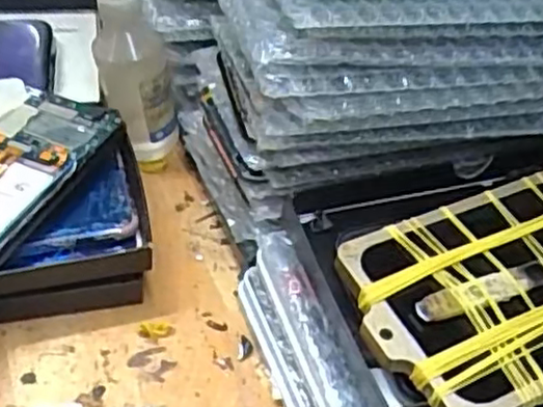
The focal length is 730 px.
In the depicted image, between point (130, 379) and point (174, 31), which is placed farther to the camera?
point (174, 31)

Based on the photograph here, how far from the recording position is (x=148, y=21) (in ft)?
1.138

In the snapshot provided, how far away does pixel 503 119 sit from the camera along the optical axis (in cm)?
29.6

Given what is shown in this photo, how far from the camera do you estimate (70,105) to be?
34.6 cm

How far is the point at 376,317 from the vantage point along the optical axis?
244mm

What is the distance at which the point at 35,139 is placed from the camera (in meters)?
0.325

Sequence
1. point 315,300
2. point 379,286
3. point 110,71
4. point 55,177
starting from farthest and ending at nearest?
point 110,71
point 55,177
point 315,300
point 379,286

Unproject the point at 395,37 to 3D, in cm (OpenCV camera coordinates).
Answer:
(4.5, -6.1, 26.8)

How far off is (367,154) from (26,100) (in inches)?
6.40

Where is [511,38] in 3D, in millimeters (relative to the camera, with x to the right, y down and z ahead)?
(92, -63, 281)

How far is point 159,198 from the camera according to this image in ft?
1.217

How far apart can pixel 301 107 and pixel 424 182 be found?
0.245 ft

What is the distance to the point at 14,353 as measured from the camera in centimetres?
29.4

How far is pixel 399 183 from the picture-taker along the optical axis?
0.306m

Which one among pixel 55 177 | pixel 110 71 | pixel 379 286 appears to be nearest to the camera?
pixel 379 286

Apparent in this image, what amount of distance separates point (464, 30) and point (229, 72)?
98 mm

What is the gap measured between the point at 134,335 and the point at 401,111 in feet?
0.469

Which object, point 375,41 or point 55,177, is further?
point 55,177

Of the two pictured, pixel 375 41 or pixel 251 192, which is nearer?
pixel 375 41

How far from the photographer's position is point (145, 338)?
0.304 metres

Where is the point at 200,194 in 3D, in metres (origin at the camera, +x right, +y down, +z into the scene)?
(-0.036, -0.004, 0.372)

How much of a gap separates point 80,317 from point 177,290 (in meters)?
0.043
